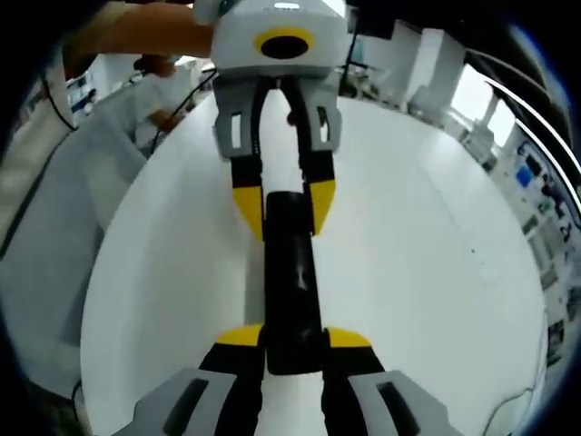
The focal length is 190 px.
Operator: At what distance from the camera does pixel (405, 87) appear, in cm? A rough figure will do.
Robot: Approx. 211 cm
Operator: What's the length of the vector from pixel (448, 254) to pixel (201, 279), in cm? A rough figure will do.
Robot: Approx. 34 cm
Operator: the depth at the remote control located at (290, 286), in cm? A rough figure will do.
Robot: Approx. 12 cm
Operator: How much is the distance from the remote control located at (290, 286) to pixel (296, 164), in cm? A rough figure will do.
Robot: Approx. 22 cm
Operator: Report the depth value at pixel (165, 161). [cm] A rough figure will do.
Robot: Approx. 28 cm
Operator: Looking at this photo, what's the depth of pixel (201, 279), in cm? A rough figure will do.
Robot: Approx. 18 cm
